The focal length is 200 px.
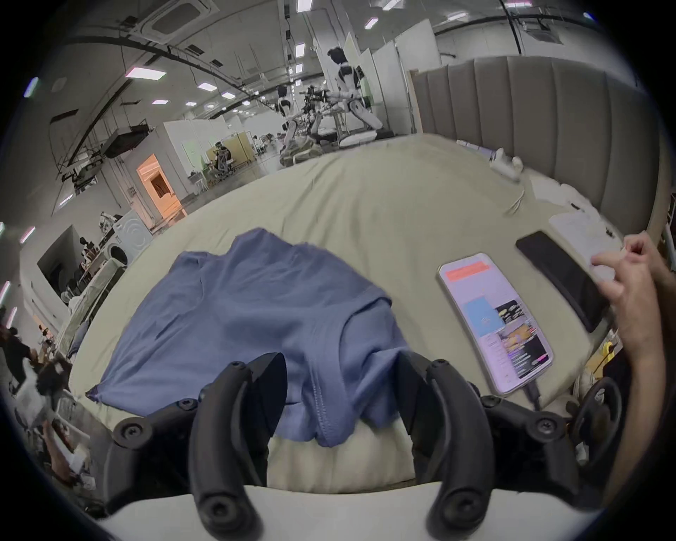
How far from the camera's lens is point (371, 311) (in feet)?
0.526

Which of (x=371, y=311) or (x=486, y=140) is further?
(x=486, y=140)

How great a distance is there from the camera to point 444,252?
9.06 inches

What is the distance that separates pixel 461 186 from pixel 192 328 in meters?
0.534

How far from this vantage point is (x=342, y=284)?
0.210 metres

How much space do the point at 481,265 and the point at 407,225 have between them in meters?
0.131

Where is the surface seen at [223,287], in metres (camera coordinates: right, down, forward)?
(-0.173, 0.026, 0.270)

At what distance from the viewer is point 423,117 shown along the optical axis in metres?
0.775

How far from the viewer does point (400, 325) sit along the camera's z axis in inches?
7.13

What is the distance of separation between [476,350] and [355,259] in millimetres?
181

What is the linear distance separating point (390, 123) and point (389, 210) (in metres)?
4.154

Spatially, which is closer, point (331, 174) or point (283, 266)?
point (283, 266)

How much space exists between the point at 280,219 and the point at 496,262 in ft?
1.349

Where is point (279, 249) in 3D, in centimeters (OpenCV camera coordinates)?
(-8.9, -3.2, 29.8)

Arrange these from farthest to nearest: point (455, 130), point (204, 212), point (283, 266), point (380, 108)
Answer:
point (380, 108) → point (204, 212) → point (455, 130) → point (283, 266)

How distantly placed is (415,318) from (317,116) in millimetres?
5282

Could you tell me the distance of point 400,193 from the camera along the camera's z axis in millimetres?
370

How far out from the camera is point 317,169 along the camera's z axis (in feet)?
2.286

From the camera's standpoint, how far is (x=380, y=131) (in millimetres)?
2028

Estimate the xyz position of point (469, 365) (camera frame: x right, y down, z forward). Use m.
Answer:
(0.110, 0.078, 0.131)

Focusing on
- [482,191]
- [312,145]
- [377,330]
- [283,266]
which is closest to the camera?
[377,330]

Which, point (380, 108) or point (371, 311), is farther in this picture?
point (380, 108)

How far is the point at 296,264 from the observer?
0.256m
